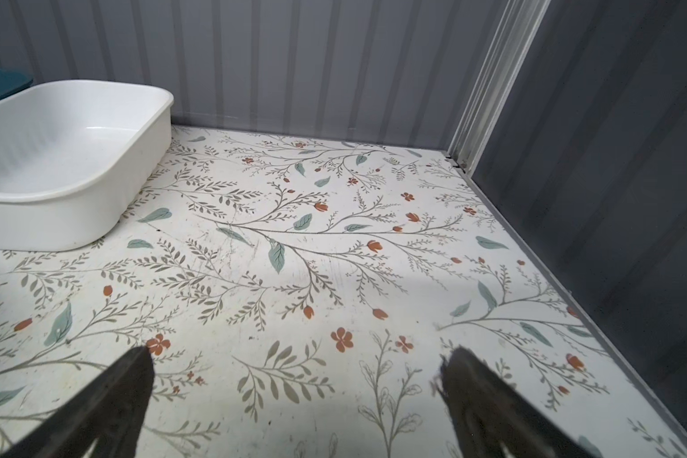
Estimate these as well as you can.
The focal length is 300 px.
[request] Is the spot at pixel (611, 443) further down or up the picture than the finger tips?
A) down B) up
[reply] A)
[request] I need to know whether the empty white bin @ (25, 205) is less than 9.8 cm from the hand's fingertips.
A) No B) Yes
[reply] A)
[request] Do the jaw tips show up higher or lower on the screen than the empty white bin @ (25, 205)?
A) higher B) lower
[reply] B)
